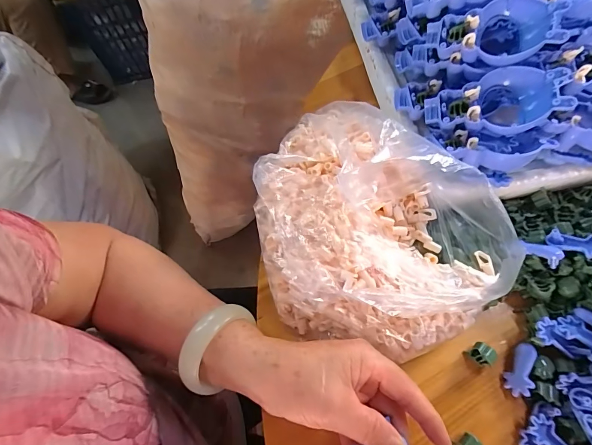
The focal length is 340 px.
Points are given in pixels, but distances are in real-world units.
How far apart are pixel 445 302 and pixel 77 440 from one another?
0.25m

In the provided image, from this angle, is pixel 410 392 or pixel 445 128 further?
pixel 445 128

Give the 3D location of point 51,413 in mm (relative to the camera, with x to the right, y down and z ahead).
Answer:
(-139, 109, 195)

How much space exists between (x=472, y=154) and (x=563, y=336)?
0.516 ft

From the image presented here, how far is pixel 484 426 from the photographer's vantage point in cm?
26.1

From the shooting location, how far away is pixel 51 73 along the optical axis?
808 mm

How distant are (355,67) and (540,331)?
0.33 metres

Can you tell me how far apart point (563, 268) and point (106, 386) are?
35.8cm

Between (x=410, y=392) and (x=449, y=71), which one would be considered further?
(x=449, y=71)

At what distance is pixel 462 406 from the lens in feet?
0.87

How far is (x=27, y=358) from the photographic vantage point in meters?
0.20

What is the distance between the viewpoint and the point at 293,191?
11.96 inches

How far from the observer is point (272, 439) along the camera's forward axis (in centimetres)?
26.2

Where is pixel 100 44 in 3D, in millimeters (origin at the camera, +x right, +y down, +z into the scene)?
(-825, -747, 1439)

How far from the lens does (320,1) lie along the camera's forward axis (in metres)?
0.54

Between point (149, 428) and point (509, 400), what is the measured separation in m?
0.27

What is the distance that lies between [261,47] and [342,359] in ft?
1.74

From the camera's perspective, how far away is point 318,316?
0.913 feet

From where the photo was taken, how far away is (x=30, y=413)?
18.7 centimetres

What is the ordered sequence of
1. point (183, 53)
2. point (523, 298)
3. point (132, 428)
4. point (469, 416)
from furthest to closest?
point (183, 53), point (523, 298), point (469, 416), point (132, 428)

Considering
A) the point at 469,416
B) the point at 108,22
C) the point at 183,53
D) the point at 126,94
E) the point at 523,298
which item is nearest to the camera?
the point at 469,416

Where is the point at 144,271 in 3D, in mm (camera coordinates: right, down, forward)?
(-130, 42, 295)

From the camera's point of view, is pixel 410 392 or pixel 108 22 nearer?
pixel 410 392
